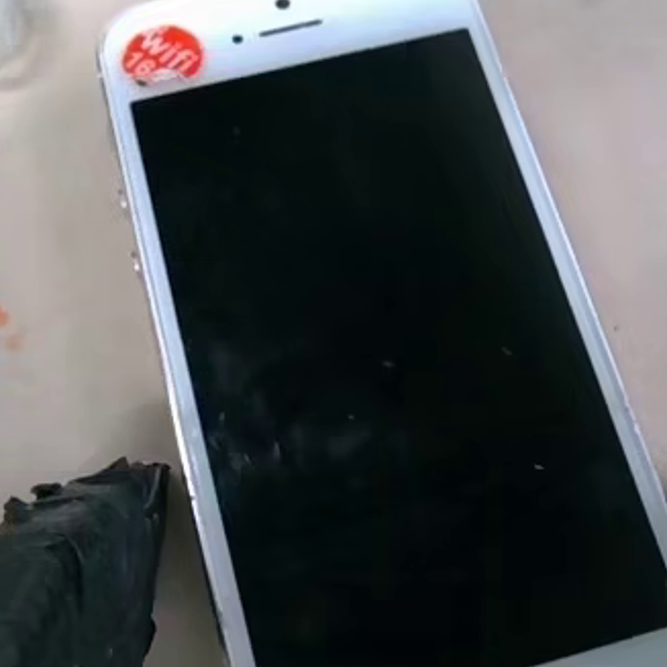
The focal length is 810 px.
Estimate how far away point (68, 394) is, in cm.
11.1
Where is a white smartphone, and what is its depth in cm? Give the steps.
Pixel: (392, 415)
Endpoints: (180, 456), (609, 349)
Apparent span = √((609 − 180)² + (456 − 349)²) = 442 px
Real span ≈ 5.5 cm
Distance from the camera = focal length × real span / apparent span = 810 × 5.5 / 442 = 10.1 cm
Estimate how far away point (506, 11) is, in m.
0.13
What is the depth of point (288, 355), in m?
0.10
